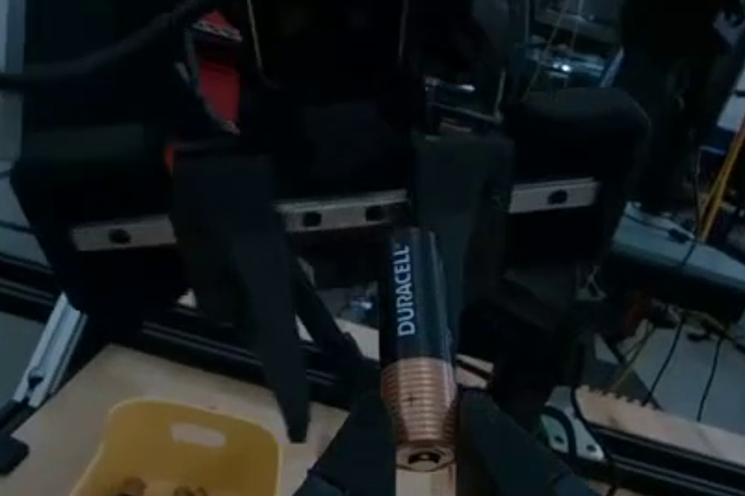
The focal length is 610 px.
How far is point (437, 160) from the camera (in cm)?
17.0
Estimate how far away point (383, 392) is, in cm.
11.0
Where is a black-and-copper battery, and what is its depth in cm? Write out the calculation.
Pixel: (418, 391)
Edge pixels: (382, 350), (451, 348)
Size in the image = sqrt((451 - 382)^2 + (350 - 348)^2) = 69 px
Real size ≈ 1.3 cm
Distance from the camera = focal length * real size / size in the image = 610 * 1.3 / 69 = 11.5 cm
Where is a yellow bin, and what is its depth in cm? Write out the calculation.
Pixel: (179, 446)
Edge pixels: (84, 474), (277, 474)
Size in the image = 277 - 84 = 193 px
Real size ≈ 10.6 cm
Distance from the camera = focal length * real size / size in the image = 610 * 10.6 / 193 = 33.5 cm
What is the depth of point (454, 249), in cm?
16.3
